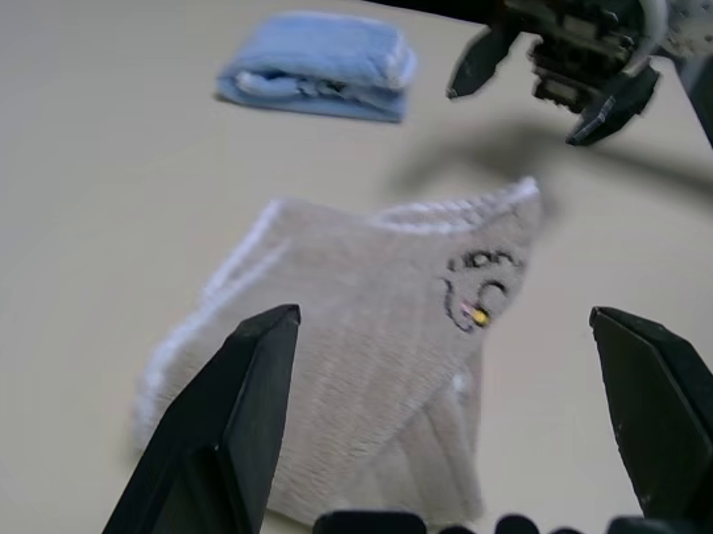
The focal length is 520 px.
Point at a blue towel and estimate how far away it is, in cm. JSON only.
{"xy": [315, 62], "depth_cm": 41.5}
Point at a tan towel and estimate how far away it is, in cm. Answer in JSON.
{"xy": [401, 289], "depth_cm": 22.4}
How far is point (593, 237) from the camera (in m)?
0.355
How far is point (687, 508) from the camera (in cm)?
7.8
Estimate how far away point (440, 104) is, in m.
0.488
